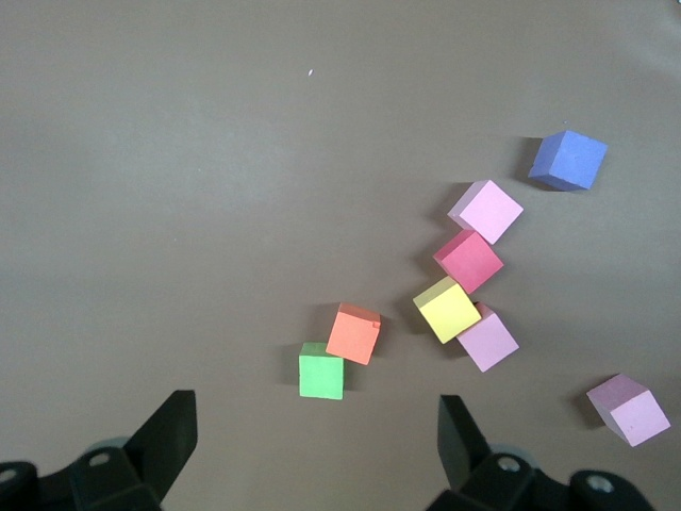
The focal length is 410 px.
Vertical direction in the photo, the orange block at [355, 329] to the pink block at [628, 407]: down.
The orange block at [355, 329] lies, in relation to the matte pink cube at [487, 341], on the left side of it in the image.
The yellow block at [445, 306] lies, in relation to the pink block at [628, 407], on the left side of it in the image.
Along the image's vertical axis, the pink block at [628, 407] is displaced from the yellow block at [445, 306] in this direction: down.
